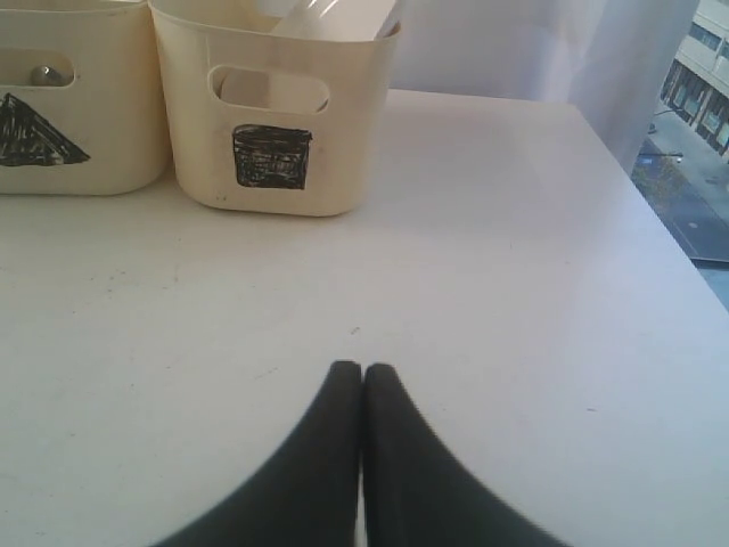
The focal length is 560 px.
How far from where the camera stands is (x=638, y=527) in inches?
9.95

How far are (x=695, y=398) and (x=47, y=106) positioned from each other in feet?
1.413

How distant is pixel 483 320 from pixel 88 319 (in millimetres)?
242

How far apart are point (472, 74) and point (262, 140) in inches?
15.71

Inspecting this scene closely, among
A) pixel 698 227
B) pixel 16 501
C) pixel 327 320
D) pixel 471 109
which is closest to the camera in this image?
pixel 16 501

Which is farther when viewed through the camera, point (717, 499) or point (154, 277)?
point (154, 277)

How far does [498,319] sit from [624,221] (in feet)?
0.578

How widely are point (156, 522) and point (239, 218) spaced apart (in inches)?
9.39

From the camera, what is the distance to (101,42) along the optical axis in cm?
35.6

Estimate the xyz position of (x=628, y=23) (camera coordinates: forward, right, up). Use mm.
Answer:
(633, 296, 251)

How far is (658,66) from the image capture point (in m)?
0.653

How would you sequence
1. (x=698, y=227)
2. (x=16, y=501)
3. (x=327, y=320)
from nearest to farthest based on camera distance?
(x=16, y=501)
(x=327, y=320)
(x=698, y=227)

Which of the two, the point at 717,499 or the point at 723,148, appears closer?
the point at 717,499

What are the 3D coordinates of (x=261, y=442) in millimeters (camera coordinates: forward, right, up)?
(278, -50, -96)

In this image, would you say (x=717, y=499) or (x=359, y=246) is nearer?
(x=717, y=499)

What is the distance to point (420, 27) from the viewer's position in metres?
0.668

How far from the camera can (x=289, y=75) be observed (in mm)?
355

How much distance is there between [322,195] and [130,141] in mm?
148

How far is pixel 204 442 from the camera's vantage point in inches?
10.88

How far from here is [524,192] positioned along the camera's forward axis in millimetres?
493

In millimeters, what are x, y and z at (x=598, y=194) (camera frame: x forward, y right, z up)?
(496, 206, 48)

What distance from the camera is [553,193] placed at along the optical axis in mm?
493

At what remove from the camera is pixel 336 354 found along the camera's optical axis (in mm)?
326
